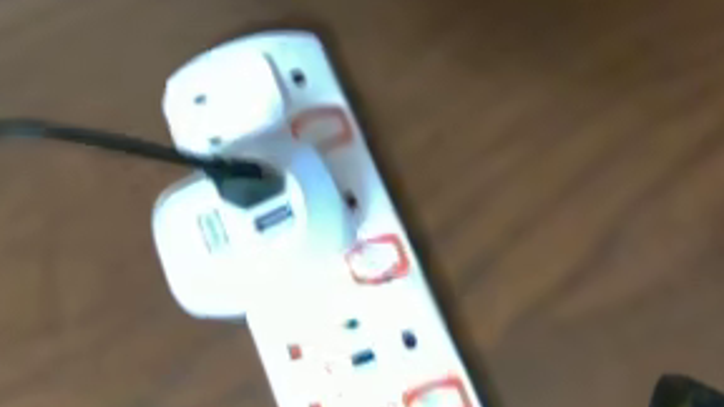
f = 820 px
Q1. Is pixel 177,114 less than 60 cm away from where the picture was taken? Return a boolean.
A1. true

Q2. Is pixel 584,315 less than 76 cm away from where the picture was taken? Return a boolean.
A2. true

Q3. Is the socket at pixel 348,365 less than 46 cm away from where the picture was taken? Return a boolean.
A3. true

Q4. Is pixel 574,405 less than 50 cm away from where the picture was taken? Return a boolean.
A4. true

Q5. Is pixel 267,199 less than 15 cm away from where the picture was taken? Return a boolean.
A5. false

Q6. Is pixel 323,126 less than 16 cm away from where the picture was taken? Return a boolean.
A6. false

